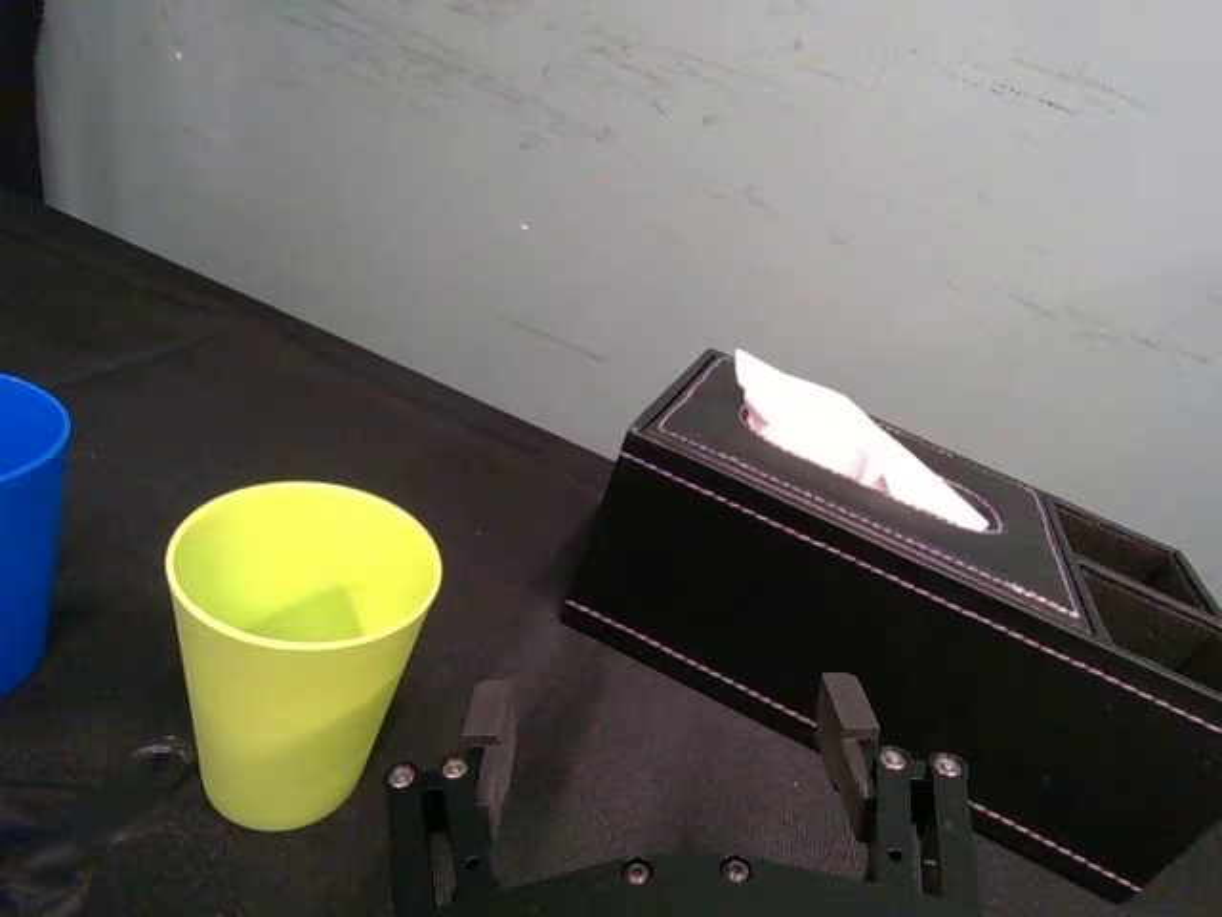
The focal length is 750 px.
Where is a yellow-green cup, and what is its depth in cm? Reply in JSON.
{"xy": [302, 648], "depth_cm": 16.1}
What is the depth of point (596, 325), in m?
0.694
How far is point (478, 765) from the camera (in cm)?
15.3
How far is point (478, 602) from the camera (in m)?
0.312
